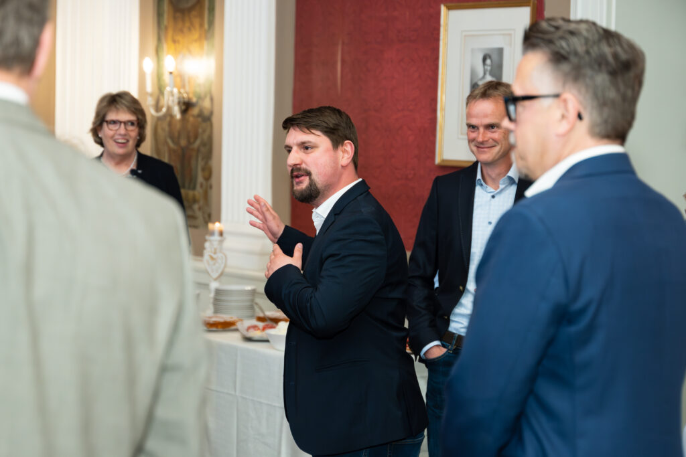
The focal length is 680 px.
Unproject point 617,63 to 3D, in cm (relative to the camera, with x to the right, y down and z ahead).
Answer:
(45, -27, 111)

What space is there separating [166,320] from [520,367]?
0.55m

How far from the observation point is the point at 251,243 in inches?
187

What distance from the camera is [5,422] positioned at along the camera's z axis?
740 mm

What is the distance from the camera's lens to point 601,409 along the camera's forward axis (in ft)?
3.45

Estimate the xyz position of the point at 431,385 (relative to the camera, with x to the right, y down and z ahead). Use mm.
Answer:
(309, 549, 2383)

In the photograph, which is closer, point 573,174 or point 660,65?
point 573,174

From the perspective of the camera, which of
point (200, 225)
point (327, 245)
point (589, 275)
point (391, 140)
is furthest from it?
point (200, 225)

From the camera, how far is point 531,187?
46.6 inches

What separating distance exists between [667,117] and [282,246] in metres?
1.38

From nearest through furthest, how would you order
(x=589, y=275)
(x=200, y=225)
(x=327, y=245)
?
1. (x=589, y=275)
2. (x=327, y=245)
3. (x=200, y=225)

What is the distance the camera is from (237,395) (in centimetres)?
280

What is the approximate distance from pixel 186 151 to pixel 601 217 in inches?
199

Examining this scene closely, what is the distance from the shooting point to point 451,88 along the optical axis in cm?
434

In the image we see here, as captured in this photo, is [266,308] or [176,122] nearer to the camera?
[266,308]

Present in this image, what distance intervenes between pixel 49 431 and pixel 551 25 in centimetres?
96

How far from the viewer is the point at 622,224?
1071 mm

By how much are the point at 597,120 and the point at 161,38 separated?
5.35 m

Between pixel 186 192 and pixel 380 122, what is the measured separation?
202cm

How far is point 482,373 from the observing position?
43.2 inches

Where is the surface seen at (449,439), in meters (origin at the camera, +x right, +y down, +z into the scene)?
(0.18, 0.36, 1.17)

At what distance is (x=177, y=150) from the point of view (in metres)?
5.83

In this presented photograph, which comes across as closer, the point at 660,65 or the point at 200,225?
the point at 660,65
